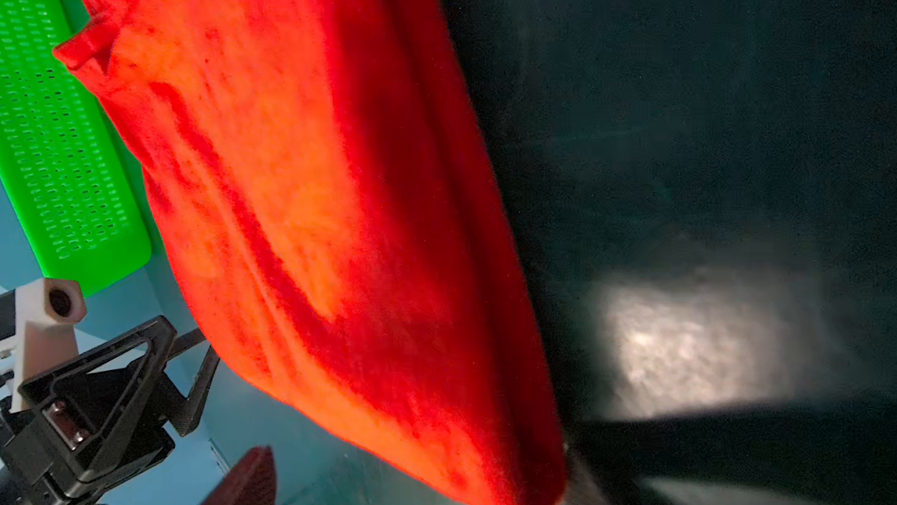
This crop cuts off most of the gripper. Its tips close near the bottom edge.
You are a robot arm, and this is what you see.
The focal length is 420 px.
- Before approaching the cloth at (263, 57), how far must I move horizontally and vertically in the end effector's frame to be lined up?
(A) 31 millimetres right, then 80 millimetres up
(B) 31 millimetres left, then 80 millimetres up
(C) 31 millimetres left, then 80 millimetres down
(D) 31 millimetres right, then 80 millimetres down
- (B)
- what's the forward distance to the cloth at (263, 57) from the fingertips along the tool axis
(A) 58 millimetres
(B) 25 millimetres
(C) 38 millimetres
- (C)
